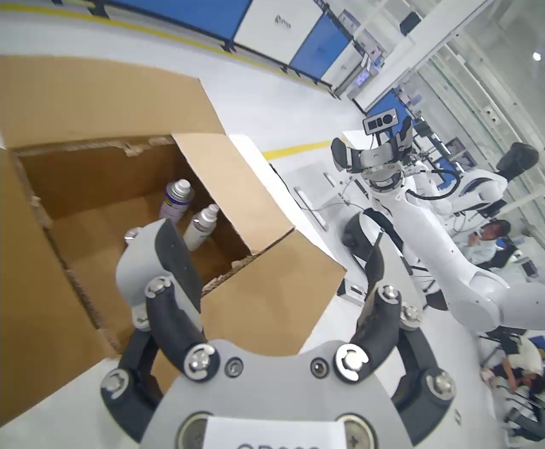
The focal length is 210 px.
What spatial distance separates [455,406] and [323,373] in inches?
117.87

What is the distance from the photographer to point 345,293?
148.4 centimetres

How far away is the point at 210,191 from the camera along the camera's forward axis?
12.26 inches

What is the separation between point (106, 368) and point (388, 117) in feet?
2.069

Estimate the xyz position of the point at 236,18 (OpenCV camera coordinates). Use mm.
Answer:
(-494, -2456, 2279)

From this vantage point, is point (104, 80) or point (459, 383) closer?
point (104, 80)

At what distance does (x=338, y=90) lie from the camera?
534.3 cm

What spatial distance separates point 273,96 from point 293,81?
121.5cm

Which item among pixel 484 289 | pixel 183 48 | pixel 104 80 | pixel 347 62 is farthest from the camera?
pixel 347 62

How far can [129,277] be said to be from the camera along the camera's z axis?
79 mm

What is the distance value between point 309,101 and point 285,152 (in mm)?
2040

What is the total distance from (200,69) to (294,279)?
95.75 inches

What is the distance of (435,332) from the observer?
2.200 meters

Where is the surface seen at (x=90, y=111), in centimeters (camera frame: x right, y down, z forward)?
(-23.6, -14.2, 23.9)

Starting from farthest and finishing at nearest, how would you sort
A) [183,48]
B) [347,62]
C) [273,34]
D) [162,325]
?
1. [347,62]
2. [273,34]
3. [183,48]
4. [162,325]

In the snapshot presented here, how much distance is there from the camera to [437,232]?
1.458 feet

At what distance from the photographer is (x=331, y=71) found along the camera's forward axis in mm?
4477

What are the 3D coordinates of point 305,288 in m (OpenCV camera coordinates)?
(0.041, 0.094, 0.297)

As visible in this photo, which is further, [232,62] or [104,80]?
[232,62]

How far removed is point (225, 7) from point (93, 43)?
1556mm

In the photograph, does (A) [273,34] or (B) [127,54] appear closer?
(B) [127,54]

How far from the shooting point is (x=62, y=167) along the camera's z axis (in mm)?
236

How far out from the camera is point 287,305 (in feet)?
0.873
